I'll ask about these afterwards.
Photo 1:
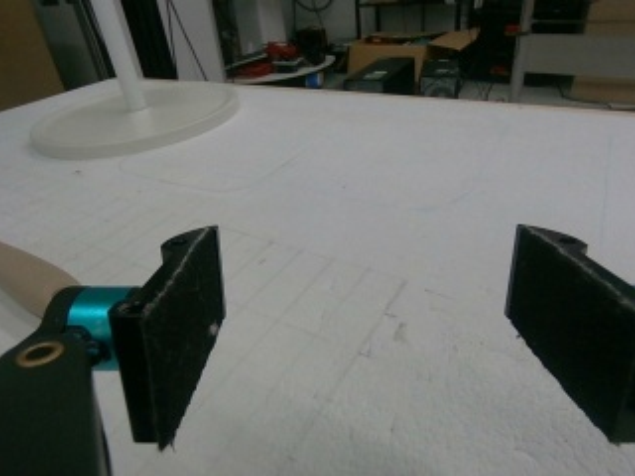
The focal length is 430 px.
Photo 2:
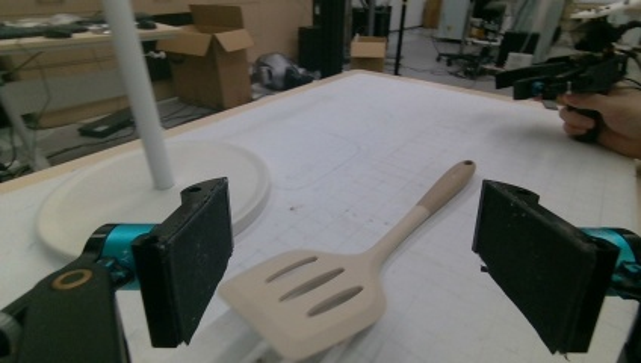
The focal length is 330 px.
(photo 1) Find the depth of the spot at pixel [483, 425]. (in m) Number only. 0.136
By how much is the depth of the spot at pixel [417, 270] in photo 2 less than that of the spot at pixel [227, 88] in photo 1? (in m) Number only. 0.240
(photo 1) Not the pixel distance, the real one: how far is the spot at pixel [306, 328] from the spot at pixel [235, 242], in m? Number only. 0.081
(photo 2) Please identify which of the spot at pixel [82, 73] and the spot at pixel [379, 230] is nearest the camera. spot at pixel [379, 230]
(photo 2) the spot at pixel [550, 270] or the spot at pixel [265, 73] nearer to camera spot at pixel [550, 270]
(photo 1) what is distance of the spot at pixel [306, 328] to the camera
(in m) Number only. 0.180
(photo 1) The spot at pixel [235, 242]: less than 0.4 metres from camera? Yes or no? yes
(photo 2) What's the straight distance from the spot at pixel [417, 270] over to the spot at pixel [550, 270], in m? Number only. 0.188
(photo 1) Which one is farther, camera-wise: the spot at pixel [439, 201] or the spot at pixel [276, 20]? spot at pixel [276, 20]
